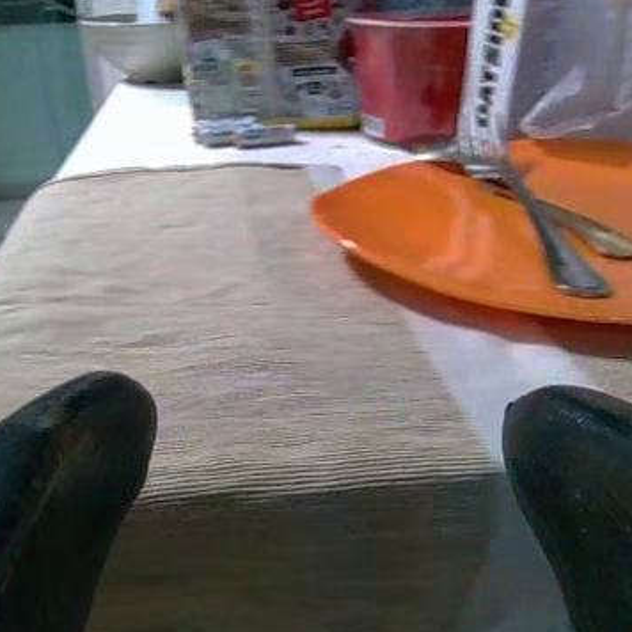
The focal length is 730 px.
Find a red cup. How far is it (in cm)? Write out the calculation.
Location: (410, 55)
Edges: (409, 13), (409, 142)
Size in the image = 142 - 13 = 129 px
True size ~ 8.3 cm
Depth = focal length * true size / size in the image = 730 * 8.3 / 129 = 47.0 cm
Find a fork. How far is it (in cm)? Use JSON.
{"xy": [572, 274], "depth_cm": 28.4}
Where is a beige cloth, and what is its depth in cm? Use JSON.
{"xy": [304, 540], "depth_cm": 20.0}
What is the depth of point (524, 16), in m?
0.404
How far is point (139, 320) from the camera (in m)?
0.281
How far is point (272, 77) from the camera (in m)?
0.554
